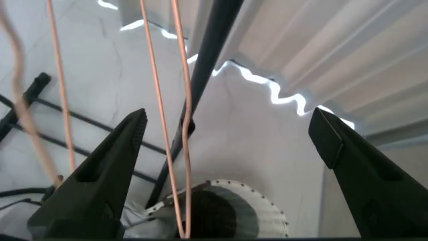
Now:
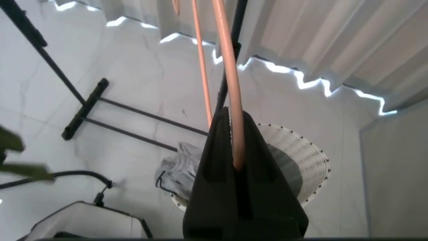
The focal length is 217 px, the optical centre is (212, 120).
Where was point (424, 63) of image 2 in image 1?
[399, 102]
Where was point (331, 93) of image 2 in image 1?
[304, 113]
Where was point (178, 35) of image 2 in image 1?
[144, 23]
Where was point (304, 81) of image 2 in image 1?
[279, 96]
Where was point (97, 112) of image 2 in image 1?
[32, 118]
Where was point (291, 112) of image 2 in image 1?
[261, 131]
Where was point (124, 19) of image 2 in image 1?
out of view
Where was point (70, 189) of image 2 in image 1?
out of view
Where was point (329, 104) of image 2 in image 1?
[301, 125]
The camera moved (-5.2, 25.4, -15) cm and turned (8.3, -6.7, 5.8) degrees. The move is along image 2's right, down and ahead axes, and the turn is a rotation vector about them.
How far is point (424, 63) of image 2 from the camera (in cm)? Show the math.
Same point in image 1: (399, 102)
Lens distortion: too large to triangulate
Estimated depth ≈ 113.4 cm
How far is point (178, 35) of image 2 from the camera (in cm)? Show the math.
Same point in image 1: (144, 23)
Lens distortion: small
With the camera's turn undone = (144, 23) rotated by (-8.3, 6.7, -5.8) degrees = (166, 66)
Shift in y = 66 - 35 = 31 px
Pixels from centre = 66 - 120 = -54 px
Depth = (focal length · move down - pixels from centre · move ahead) / shift = (217 · 25.4 - (-54) · (-15)) / 31 = (5511.8 - 810) / 31 = 4701.8 / 31 = 151.7 cm
